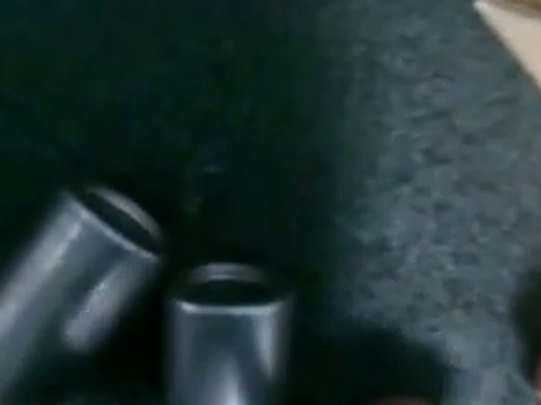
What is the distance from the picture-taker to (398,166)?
122 mm

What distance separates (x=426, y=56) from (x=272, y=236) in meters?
0.033

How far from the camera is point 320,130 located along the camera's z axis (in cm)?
12.1

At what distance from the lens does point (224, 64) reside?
0.390 ft

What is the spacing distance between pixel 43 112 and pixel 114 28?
0.016 m

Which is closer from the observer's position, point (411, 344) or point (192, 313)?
point (192, 313)

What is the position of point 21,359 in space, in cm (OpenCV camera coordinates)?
(-3.1, 1.9, 10.2)

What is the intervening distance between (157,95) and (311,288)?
3.7 centimetres

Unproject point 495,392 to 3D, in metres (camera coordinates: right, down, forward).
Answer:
(0.035, 0.030, 0.134)

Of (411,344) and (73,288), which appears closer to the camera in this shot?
(73,288)

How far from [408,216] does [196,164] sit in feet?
0.103

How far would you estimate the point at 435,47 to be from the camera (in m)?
0.117

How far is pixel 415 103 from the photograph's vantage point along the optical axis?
0.391ft

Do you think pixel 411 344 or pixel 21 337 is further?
pixel 411 344

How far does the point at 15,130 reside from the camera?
120 mm

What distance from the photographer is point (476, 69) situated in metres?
0.118

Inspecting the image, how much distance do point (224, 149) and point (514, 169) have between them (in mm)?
41

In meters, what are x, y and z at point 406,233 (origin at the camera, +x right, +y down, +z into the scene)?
(0.020, 0.005, 0.125)

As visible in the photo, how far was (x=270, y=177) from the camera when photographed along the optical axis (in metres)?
0.123

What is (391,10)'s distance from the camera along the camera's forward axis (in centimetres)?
11.6
